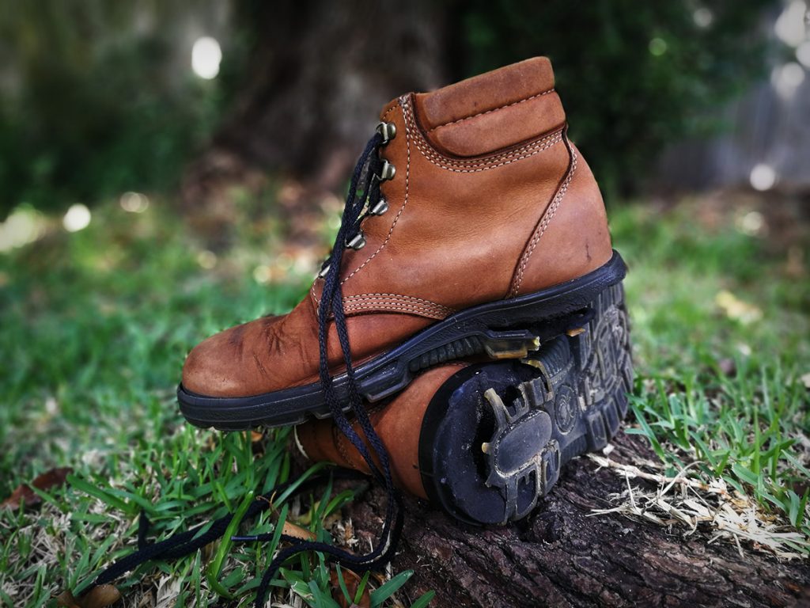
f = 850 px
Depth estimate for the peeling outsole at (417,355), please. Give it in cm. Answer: Around 53.7 centimetres.
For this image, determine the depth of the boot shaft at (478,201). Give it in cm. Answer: Looks like 53.3 centimetres.
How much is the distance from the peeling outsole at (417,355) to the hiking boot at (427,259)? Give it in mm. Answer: They're about 61 millimetres apart.
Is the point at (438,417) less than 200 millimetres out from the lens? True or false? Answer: False
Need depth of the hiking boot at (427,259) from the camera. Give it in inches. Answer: About 21.1 inches.
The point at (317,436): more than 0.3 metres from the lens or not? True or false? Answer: True
